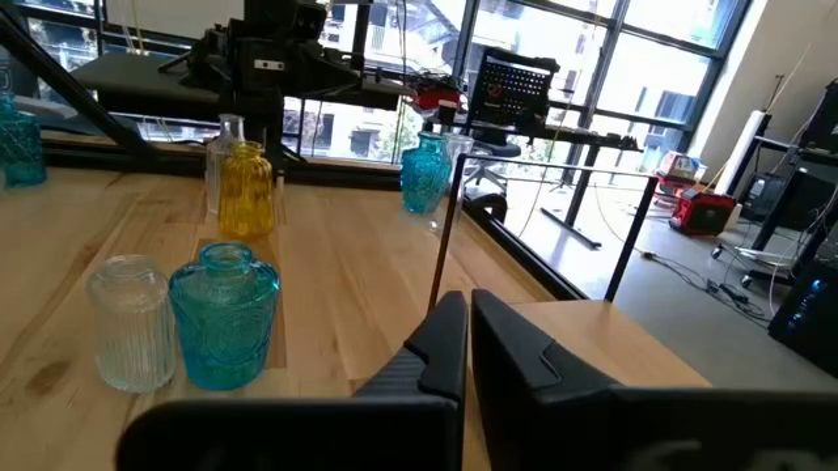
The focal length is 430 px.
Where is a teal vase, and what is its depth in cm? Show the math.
Position in the image: (426, 162)
Opposite edges: (426, 132), (426, 213)
Span in the image = 213 - 132 = 81 px
Real span: about 13.0 cm
Depth = focal length * real span / span in the image = 430 * 13.0 / 81 = 69.0 cm
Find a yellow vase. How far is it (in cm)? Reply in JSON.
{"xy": [245, 204], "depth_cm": 49.6}
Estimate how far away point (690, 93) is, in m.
4.582
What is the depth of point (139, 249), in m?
0.447
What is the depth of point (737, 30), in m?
4.308
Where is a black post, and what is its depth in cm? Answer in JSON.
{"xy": [623, 259], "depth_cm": 42.6}
